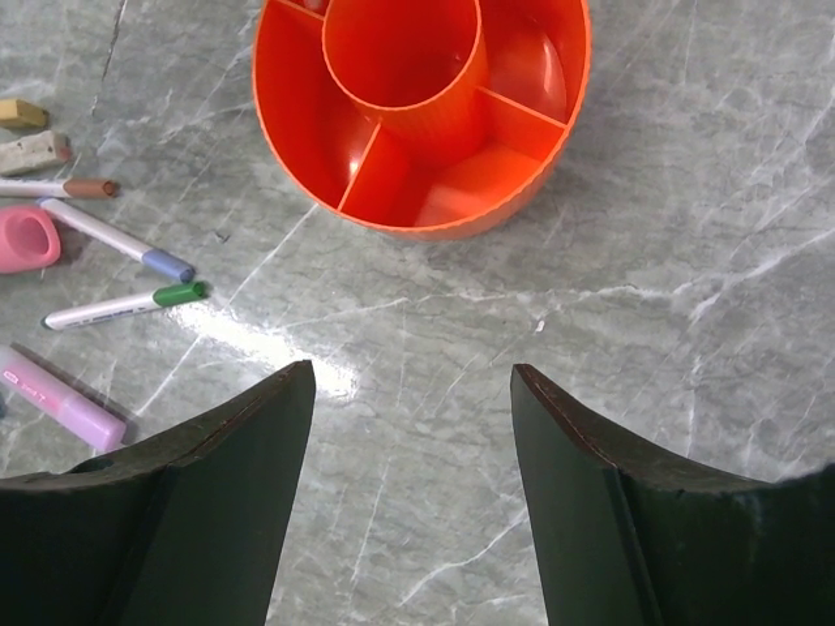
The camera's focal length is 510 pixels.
Weighing the pink highlighter at (x=59, y=401) against the white pen at (x=170, y=266), the one closer to the hand is the white pen.
